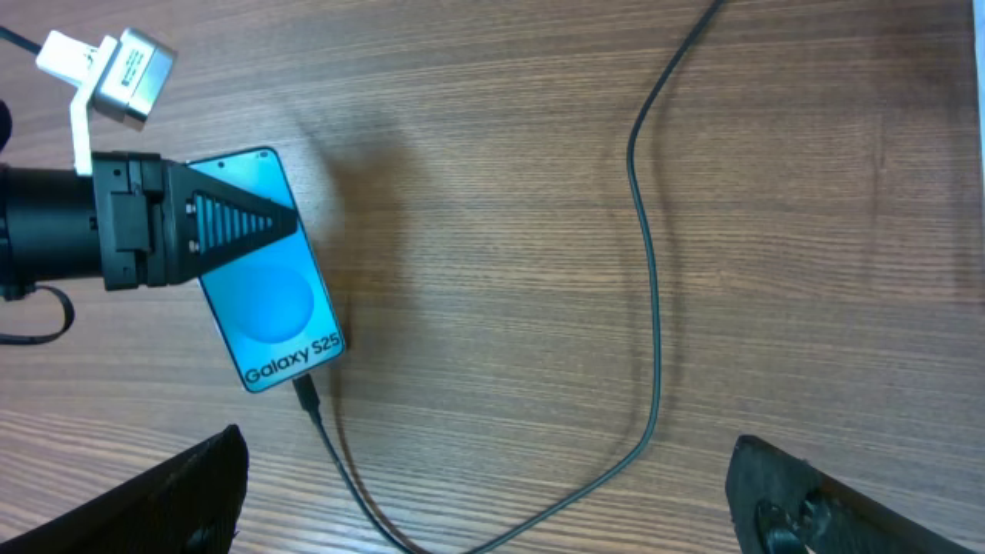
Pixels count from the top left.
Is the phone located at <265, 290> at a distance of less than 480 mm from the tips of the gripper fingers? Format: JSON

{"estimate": true}

